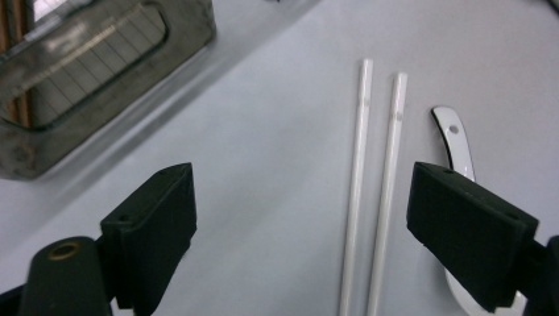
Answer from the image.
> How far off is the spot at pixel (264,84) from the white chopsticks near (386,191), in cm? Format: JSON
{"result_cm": 10.5}
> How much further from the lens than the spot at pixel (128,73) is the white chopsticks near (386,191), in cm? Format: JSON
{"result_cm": 2.7}
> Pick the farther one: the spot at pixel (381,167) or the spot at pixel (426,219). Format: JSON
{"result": "spot at pixel (381,167)"}
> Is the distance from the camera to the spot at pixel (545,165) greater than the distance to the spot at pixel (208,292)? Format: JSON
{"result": true}
